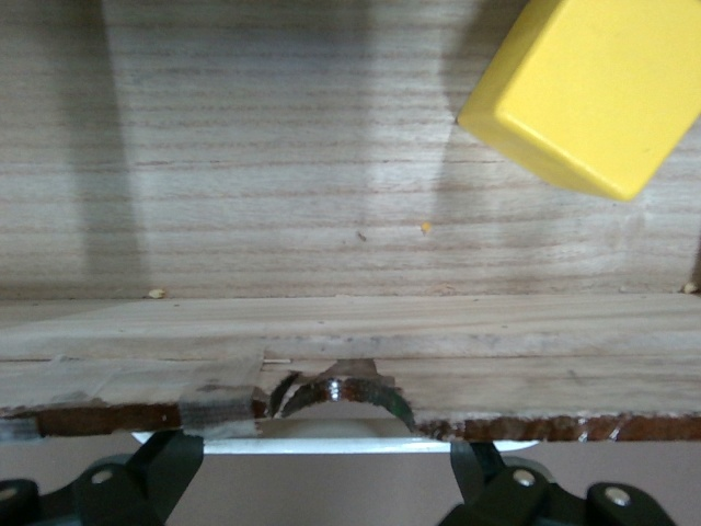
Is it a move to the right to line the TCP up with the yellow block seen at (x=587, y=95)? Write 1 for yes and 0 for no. 1
